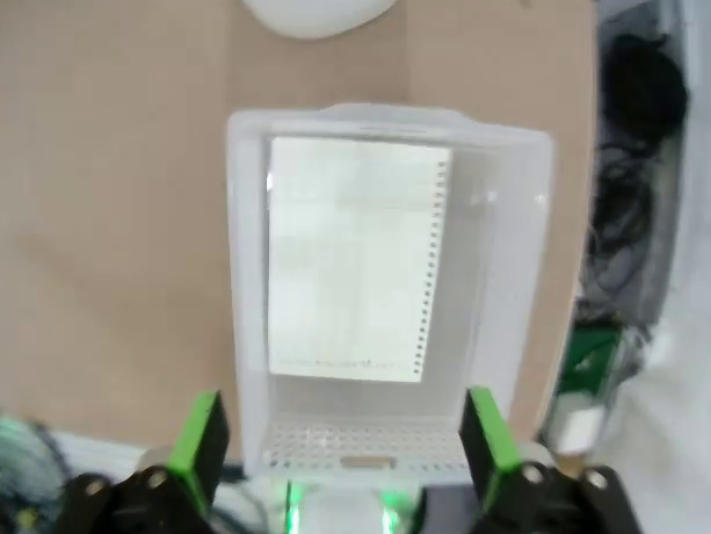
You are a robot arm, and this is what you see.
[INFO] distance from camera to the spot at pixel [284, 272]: 34.6 cm
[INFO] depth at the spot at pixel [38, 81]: 28.6 cm
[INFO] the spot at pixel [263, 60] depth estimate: 29.9 cm
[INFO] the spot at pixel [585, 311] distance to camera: 129.5 cm
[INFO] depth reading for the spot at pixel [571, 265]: 35.7 cm
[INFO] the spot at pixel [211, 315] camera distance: 35.6 cm
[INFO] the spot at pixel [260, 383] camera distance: 34.6 cm
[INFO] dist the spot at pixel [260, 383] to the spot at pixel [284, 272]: 9.8 cm
